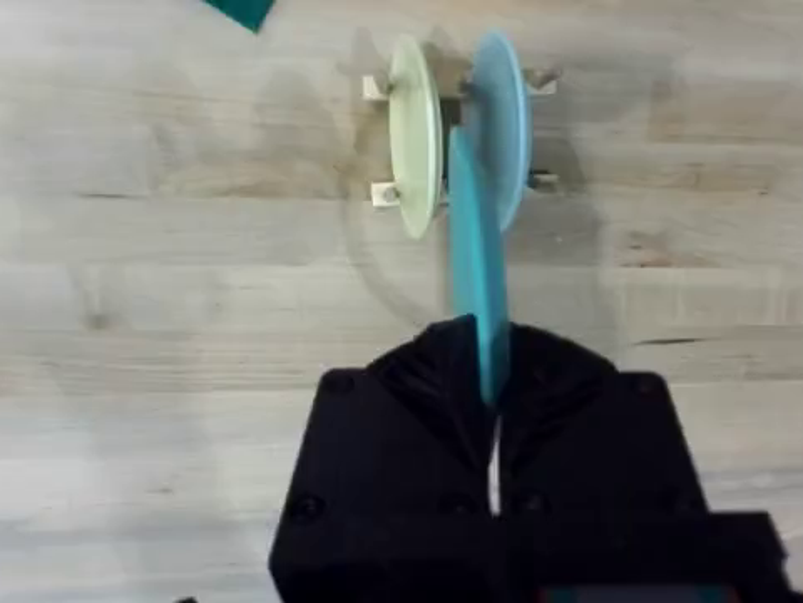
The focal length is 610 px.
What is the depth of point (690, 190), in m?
0.449
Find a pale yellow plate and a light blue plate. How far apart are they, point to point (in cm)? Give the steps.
Pale yellow plate: at (415, 94), depth ≈ 33.0 cm
Light blue plate: at (497, 111), depth ≈ 33.9 cm
Gap in the image plane ≈ 4.5 cm
Depth gap = 33.9 − 33.0 = 0.9 cm
Total distance = √(gap in the image plane² + depth gap²) = √(4.5² + 0.9²) = 4.6 cm
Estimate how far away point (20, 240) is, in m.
0.395
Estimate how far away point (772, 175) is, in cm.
45.5
